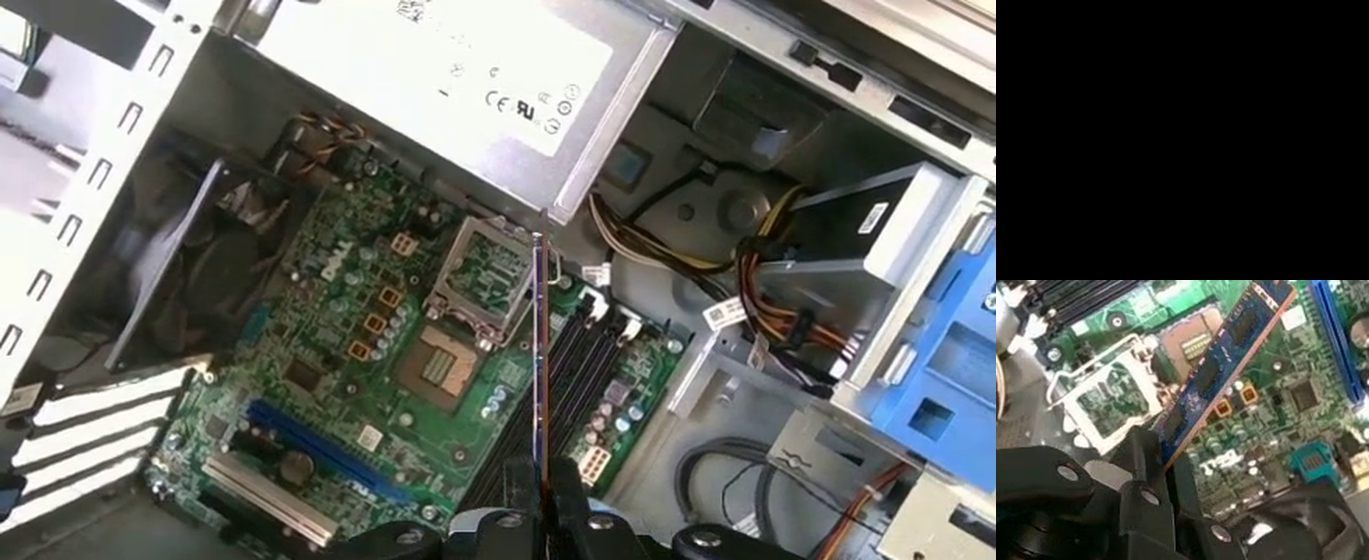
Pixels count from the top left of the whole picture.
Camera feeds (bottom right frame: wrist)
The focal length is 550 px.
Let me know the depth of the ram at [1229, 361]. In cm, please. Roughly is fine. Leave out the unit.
15
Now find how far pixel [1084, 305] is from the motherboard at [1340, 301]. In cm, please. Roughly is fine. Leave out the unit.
15
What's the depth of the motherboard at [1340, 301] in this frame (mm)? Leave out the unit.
350
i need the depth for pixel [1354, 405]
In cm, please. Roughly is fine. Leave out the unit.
38
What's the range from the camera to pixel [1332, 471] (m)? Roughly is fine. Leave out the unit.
0.38
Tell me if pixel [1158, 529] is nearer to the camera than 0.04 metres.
Nope
